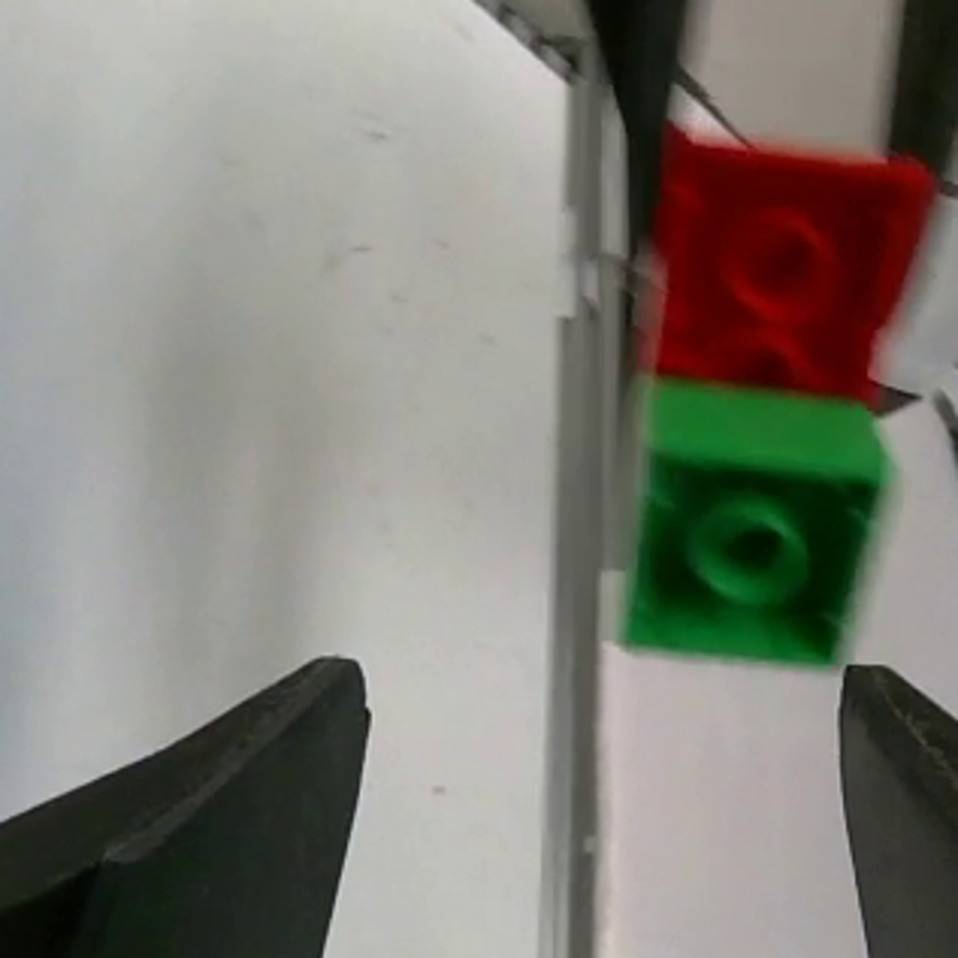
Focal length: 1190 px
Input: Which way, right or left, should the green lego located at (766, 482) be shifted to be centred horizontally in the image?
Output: left
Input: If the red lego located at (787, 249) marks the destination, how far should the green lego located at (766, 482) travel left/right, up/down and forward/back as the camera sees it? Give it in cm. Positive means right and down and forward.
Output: 0.3, -3.0, 0.4
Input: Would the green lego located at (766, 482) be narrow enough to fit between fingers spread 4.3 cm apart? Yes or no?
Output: Yes.
